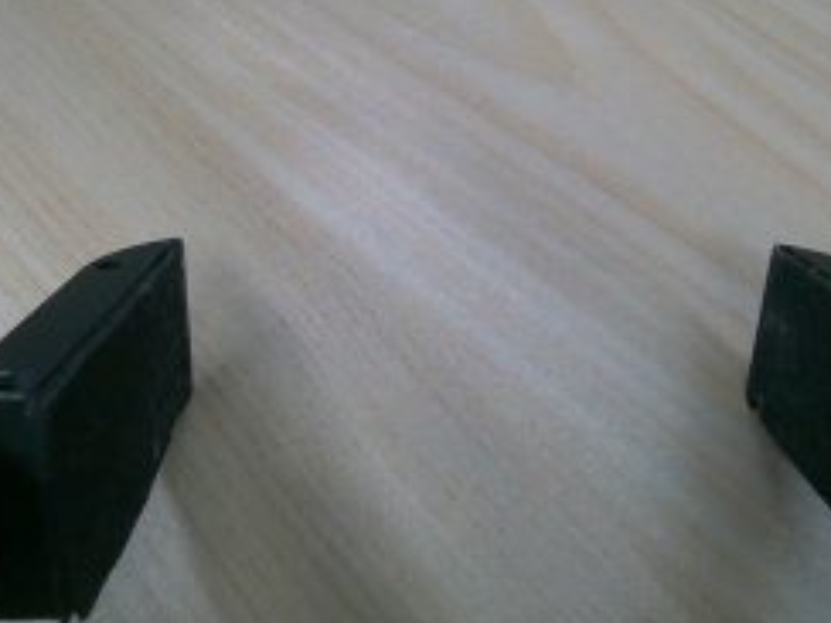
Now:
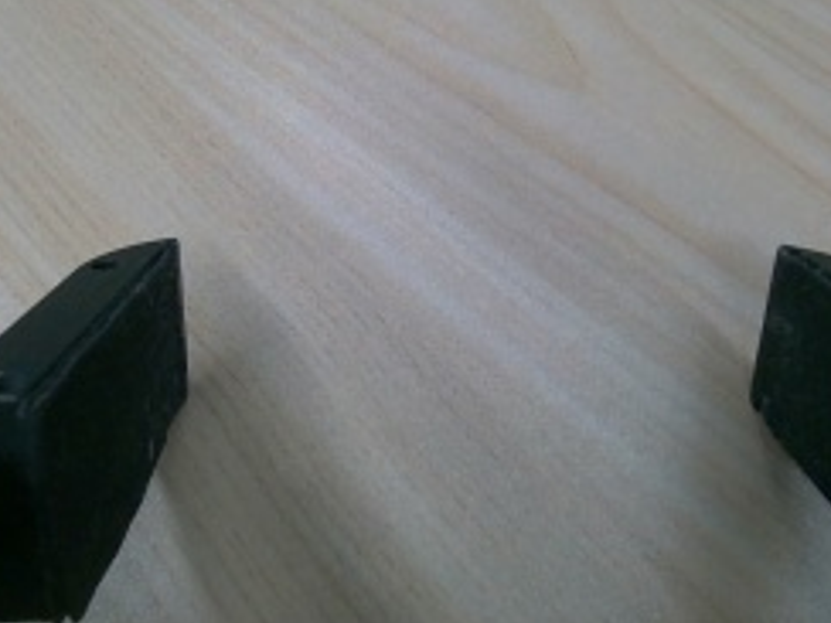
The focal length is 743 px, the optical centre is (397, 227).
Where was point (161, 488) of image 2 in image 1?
[161, 484]
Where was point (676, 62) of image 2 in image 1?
[662, 57]
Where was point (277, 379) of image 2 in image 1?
[268, 373]
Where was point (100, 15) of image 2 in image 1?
[91, 15]
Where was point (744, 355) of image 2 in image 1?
[733, 348]
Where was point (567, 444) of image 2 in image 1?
[555, 434]
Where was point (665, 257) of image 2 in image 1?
[653, 249]
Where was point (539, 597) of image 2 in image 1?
[528, 586]
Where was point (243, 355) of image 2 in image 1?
[234, 350]
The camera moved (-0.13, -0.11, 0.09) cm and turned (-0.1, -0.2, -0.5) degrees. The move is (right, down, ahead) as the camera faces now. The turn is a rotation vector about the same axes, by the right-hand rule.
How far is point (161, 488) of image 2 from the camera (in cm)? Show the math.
Same point in image 1: (161, 484)
Lens distortion: small
With the camera's turn undone = (161, 484) rotated by (0.1, 0.2, 0.5) degrees = (162, 480)
Parallax in y = 480 - 488 = -8 px, too small to triangulate
Depth by eye ≈ 9.7 cm
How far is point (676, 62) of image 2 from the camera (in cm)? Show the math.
Same point in image 1: (662, 57)
Lens distortion: small
With the camera's turn undone = (662, 57) rotated by (0.1, 0.2, 0.5) degrees = (667, 58)
Parallax in x = 667 - 676 = -9 px, too small to triangulate
Depth by eye ≈ 13.1 cm
